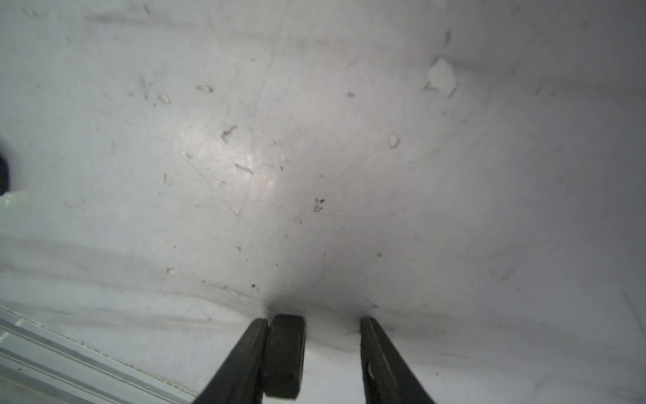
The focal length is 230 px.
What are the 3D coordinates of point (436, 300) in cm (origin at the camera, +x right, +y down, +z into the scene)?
(4.5, 3.4, 8.3)

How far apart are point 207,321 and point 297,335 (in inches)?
1.72

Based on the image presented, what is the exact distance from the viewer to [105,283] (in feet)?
0.329

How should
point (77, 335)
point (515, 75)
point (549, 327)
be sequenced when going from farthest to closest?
1. point (77, 335)
2. point (549, 327)
3. point (515, 75)

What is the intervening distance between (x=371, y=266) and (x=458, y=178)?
38 millimetres

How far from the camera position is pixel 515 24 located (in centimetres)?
5.3

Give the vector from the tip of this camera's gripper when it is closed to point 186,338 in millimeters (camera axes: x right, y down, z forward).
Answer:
(-61, 10, 12)

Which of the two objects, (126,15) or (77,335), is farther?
(77,335)

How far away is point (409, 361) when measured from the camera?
0.096 m

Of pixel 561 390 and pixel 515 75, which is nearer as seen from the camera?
pixel 515 75

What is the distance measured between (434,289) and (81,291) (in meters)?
0.153

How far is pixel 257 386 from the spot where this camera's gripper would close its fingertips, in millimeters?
28

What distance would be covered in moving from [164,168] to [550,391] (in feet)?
0.559

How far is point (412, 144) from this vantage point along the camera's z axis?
65 millimetres

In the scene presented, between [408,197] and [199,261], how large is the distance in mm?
80

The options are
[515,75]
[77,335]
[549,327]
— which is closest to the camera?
[515,75]

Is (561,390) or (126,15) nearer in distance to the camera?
(126,15)

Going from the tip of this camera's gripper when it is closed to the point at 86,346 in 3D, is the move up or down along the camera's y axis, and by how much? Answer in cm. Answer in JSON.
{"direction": "down", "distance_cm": 2.2}

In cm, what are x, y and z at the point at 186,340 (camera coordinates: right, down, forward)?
(-6.1, 6.2, 10.8)

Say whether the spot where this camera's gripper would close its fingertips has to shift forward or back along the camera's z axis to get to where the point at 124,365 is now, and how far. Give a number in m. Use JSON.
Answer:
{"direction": "forward", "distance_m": 0.027}

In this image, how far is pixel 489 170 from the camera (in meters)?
0.065

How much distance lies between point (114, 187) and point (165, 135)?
1.17 inches

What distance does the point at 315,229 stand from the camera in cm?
7.8

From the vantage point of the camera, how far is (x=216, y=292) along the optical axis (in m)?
0.094

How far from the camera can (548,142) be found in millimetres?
61

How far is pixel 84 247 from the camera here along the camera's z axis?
9.4cm

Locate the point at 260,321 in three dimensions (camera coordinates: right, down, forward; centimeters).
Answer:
(-2.1, 4.4, 9.0)
